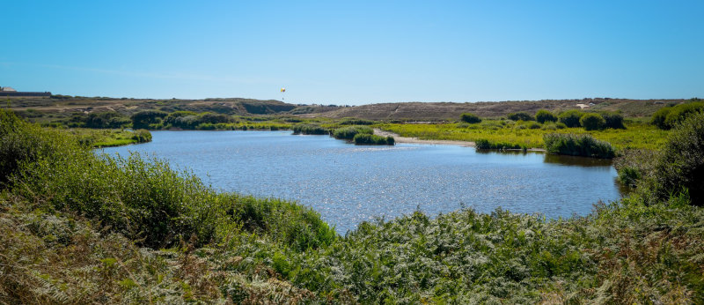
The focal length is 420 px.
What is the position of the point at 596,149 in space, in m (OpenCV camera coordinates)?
(21.17, -0.27, 36.69)

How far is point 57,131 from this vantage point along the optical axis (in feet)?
52.4

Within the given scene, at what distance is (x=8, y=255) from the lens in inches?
212

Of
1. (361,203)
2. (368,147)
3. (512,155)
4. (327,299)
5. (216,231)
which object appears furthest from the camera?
(368,147)

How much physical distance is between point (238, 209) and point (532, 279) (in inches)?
370

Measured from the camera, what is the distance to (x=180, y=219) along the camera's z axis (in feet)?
31.5

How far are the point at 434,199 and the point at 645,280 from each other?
555 inches

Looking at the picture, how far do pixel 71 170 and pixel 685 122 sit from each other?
749 inches

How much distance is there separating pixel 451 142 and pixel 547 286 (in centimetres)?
4816

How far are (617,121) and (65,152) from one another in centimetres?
6217

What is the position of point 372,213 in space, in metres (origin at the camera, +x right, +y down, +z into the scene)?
(0.87, 2.57, 17.80)

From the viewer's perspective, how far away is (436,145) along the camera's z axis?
168ft

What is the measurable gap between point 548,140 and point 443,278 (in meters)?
38.5

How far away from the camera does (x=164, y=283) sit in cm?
516

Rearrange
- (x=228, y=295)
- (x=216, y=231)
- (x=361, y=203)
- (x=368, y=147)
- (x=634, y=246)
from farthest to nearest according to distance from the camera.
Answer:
(x=368, y=147), (x=361, y=203), (x=216, y=231), (x=634, y=246), (x=228, y=295)

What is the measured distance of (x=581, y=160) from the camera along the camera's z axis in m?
35.4

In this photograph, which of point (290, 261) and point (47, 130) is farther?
point (47, 130)

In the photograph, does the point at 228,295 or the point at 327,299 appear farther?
the point at 327,299

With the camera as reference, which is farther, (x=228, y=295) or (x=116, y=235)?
(x=116, y=235)

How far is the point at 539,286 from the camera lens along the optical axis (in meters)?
7.13

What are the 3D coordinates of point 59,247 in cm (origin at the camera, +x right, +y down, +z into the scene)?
(-466, 151, 673)

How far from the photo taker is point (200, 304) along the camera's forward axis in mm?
4969

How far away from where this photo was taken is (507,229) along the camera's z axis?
10.3 metres
